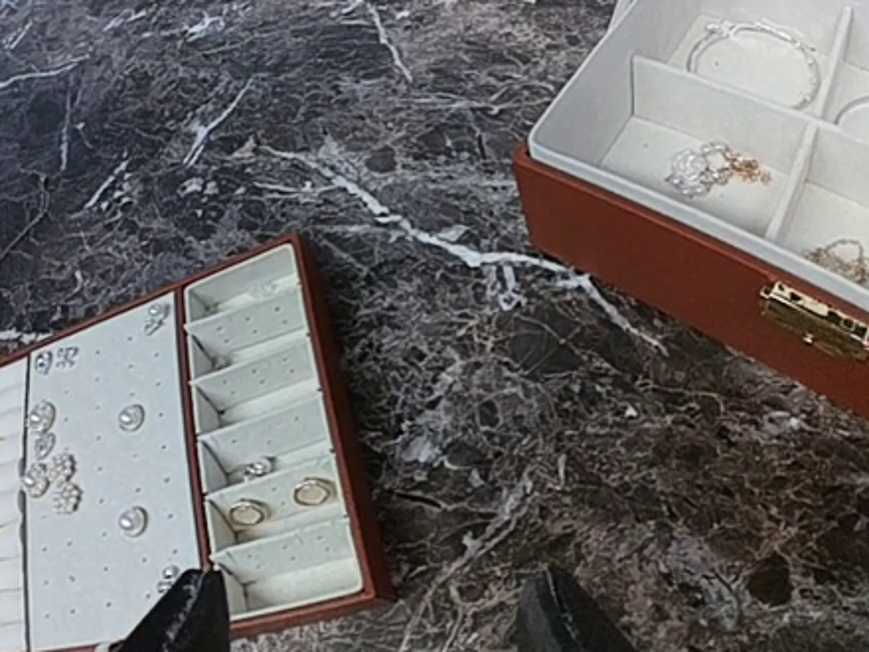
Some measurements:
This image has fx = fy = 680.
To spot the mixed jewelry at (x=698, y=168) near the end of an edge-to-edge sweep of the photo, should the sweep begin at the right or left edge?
left

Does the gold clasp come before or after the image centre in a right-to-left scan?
before

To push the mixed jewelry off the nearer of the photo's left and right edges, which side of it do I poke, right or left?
left

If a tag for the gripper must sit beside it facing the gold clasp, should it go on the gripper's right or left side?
right

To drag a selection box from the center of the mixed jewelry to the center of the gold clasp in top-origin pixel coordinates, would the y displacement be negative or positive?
positive

